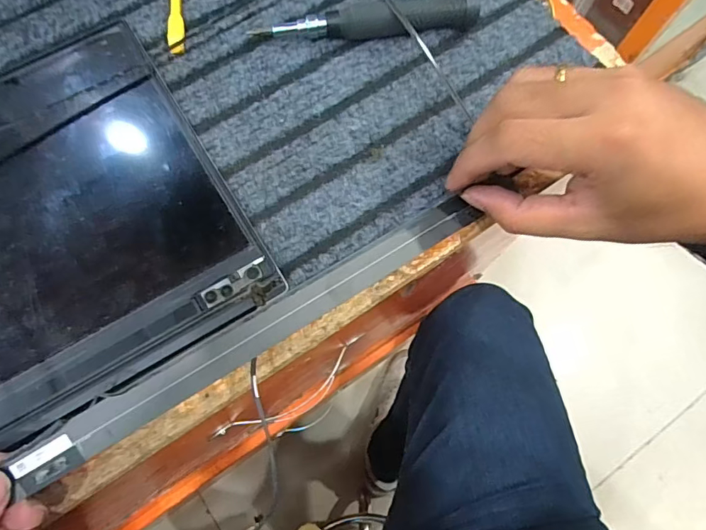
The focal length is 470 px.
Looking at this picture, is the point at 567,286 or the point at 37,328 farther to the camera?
the point at 567,286

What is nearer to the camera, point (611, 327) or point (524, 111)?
point (524, 111)

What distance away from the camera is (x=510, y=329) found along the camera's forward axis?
1.716ft

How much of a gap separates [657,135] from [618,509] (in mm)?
1043

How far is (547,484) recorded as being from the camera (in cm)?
43.6

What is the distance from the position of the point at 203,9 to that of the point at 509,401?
1.395ft

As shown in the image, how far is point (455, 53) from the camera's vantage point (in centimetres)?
32.1

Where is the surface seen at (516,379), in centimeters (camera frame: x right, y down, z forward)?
(16.3, 11.7, 48.3)

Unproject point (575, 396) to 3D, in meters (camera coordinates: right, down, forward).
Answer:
(0.486, 0.294, 1.068)

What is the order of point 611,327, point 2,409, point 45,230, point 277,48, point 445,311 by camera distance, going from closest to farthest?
point 2,409 < point 45,230 < point 277,48 < point 445,311 < point 611,327

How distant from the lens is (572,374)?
1.076 metres

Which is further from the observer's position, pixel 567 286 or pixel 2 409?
pixel 567 286

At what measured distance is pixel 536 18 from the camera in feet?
1.094

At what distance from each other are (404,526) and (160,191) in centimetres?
39.8

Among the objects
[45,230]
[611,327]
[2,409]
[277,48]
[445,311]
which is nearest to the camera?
[2,409]

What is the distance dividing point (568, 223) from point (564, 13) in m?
0.181

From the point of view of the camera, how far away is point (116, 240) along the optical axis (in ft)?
0.851

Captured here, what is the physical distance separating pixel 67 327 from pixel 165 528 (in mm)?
749

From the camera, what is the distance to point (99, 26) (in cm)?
31.0

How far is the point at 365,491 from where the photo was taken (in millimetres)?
888

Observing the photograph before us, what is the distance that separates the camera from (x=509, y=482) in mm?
436

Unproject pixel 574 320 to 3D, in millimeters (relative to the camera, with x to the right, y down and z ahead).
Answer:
(486, 125, 1078)

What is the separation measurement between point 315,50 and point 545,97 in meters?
0.155
